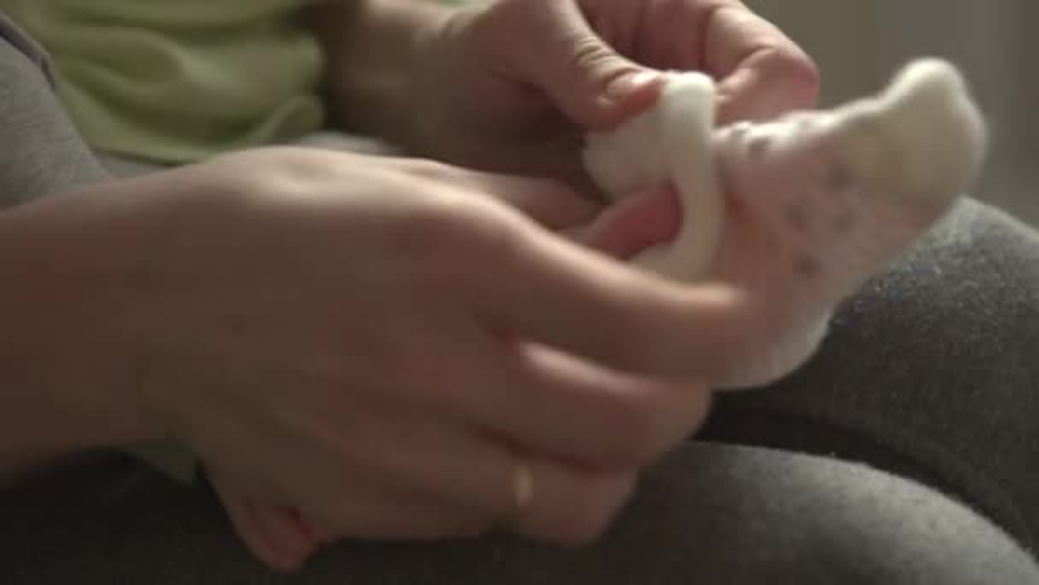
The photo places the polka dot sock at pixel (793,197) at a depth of 19 inches.
